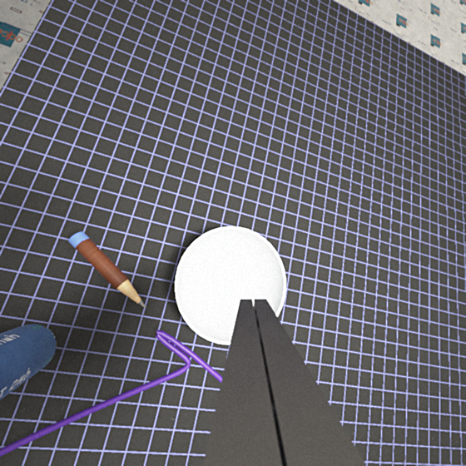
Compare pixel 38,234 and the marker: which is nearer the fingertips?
marker
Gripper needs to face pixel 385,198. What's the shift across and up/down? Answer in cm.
right 28.2 and up 2.3
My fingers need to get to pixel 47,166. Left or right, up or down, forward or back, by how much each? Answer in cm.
left 25.0, up 8.0 and forward 18.4
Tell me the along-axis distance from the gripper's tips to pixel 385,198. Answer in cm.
32.3
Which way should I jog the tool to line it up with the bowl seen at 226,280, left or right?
left
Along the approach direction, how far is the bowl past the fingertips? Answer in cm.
17.5
